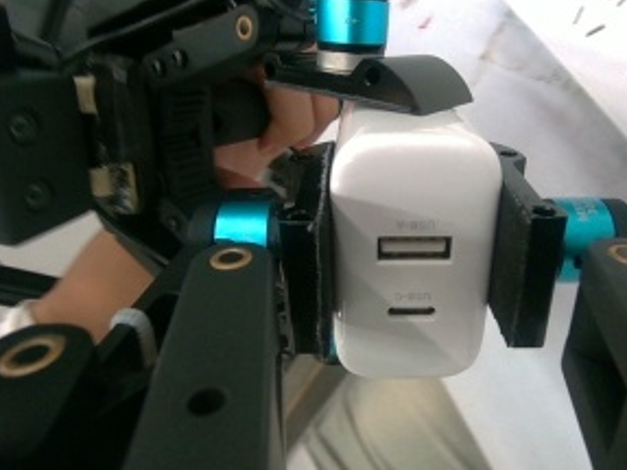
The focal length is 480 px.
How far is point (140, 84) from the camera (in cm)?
13.5
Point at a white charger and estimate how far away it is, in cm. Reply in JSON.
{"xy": [409, 263], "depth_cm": 9.8}
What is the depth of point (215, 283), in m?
0.068
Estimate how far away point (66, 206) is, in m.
0.148
